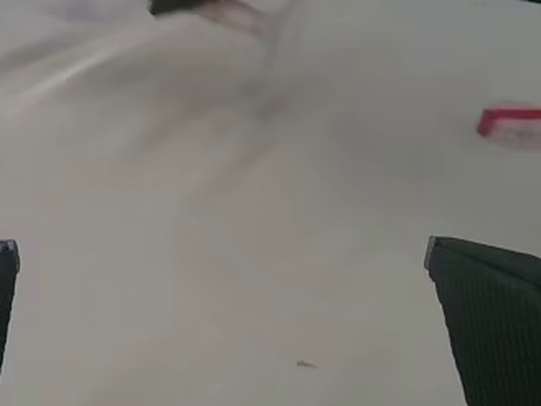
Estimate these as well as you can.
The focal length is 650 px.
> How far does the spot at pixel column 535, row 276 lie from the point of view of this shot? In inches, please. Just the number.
3.3
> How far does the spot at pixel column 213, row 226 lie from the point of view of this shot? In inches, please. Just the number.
11.1
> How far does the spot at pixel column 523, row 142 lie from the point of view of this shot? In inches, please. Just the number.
14.6
